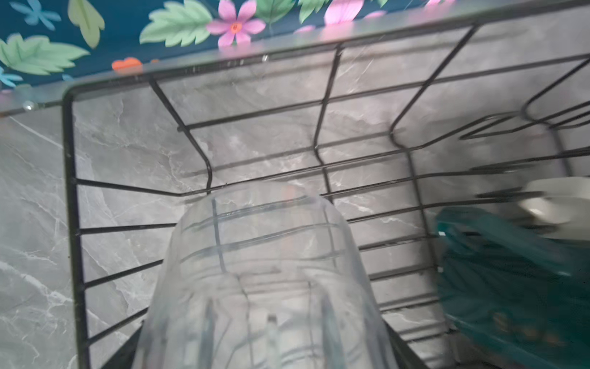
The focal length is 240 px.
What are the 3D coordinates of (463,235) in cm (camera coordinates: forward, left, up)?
(20.5, -13.0, -3.8)

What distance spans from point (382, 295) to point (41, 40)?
39.6 cm

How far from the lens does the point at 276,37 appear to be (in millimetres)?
286

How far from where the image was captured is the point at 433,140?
271mm

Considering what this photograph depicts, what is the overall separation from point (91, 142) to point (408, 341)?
30.2 centimetres

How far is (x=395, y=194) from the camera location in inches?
10.13

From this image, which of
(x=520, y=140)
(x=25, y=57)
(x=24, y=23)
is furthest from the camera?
(x=520, y=140)

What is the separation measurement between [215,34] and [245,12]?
3.9 centimetres

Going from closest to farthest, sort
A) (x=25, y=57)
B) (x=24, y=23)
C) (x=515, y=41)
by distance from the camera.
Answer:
(x=24, y=23), (x=25, y=57), (x=515, y=41)

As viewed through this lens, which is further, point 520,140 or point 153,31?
point 520,140

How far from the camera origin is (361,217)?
0.249m

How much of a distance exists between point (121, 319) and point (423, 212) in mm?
310

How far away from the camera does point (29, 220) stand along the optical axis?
0.692 feet

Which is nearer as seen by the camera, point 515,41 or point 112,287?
point 112,287

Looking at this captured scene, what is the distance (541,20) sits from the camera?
0.309 meters

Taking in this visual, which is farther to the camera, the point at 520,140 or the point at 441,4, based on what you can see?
the point at 441,4

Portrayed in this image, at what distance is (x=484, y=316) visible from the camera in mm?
179

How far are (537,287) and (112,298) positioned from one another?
318 mm

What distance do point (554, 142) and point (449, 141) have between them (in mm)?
108

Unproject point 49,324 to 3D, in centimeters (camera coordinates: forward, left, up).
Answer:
(20.0, 23.2, -12.4)

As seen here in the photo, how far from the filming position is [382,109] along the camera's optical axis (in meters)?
0.271

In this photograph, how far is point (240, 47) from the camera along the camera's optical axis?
280 mm

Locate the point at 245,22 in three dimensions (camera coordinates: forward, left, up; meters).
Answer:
(0.260, 0.055, 0.163)
